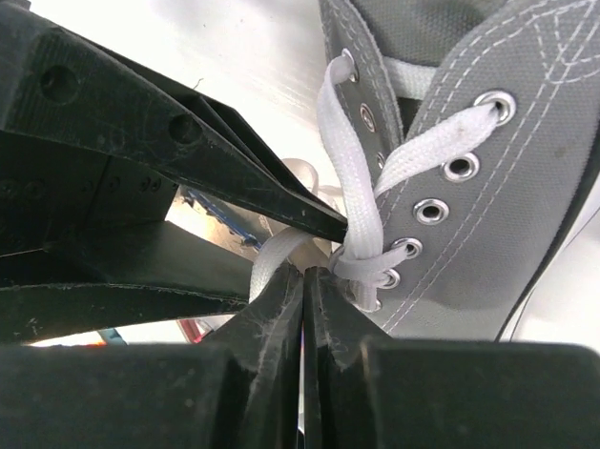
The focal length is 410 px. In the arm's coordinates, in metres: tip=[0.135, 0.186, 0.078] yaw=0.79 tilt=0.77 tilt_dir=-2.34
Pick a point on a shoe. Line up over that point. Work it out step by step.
Shoe: pixel (497, 93)
Where the gripper would land: (414, 174)
Gap right in the picture ≈ 0.032 m
Gap up in the picture ≈ 0.077 m
Picture right, in the arm's axes = (cos(yaw), sin(yaw)) = (cos(0.79), sin(0.79)) = (0.704, 0.710)
Picture up, in the arm's axes = (-sin(yaw), cos(yaw)) = (-0.710, 0.704)
Move = gap right · picture right + gap up · picture up = 0.032 · (0.704, 0.710) + 0.077 · (-0.710, 0.704) = (-0.032, 0.077) m
Target = tip + move = (0.135, 0.186) + (-0.032, 0.077) = (0.103, 0.263) m
Distance to move = √((-0.032)² + 0.077²) = 0.083 m
Lined up already (within 0.02 m)? 0.083 ≥ 0.02, so no
